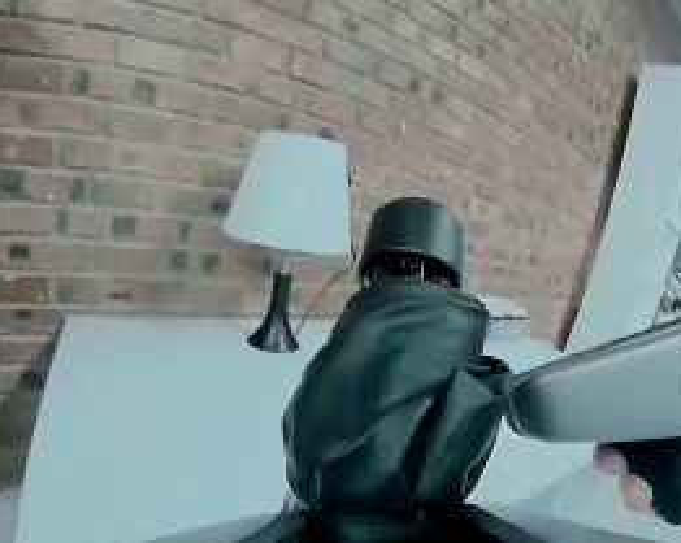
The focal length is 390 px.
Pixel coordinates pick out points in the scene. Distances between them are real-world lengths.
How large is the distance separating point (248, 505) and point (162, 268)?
0.510 metres

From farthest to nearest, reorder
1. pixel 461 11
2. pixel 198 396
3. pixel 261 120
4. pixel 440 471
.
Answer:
pixel 461 11 > pixel 261 120 > pixel 198 396 > pixel 440 471

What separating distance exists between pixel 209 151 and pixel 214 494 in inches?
22.87

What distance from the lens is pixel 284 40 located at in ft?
2.328

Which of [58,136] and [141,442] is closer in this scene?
[141,442]

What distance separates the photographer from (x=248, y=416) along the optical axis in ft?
1.527

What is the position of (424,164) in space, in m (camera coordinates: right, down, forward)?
(0.207, -0.269, 0.963)

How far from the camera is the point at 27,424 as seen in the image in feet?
2.020

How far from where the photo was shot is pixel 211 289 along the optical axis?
2.509 feet

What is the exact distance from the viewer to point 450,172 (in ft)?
3.327

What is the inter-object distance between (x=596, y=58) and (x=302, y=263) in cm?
136.0

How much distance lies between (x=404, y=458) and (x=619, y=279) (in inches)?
67.63

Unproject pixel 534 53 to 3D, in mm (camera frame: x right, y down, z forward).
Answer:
(573, -682, 1061)

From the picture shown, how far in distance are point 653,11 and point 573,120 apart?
1010 millimetres

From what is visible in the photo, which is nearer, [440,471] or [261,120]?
[440,471]

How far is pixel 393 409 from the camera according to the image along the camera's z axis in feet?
0.295

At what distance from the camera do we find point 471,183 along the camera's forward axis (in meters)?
1.063

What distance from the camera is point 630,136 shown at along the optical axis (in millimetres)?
1378

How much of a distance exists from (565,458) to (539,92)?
3.567 feet

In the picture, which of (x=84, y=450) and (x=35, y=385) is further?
(x=35, y=385)

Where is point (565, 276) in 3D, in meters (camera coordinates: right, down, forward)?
(0.939, 0.003, 1.503)

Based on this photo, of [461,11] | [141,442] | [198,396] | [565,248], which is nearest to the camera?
[141,442]

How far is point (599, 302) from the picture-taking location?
1455mm
